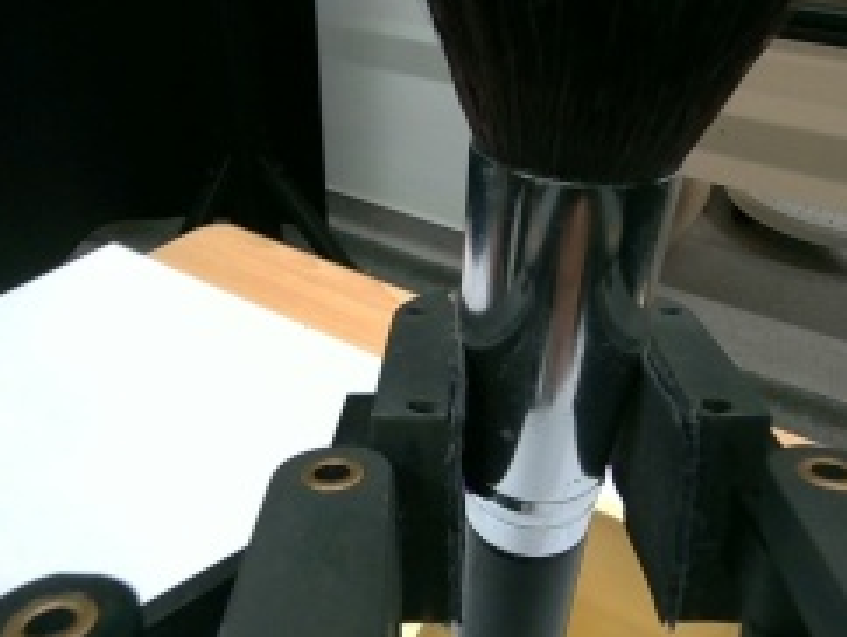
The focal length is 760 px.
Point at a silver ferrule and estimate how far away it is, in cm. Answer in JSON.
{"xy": [565, 239], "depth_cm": 7.6}
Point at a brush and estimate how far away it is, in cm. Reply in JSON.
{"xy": [565, 64], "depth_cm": 6.4}
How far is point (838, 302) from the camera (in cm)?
166.0
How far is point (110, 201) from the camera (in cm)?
136.5
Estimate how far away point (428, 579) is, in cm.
7.9
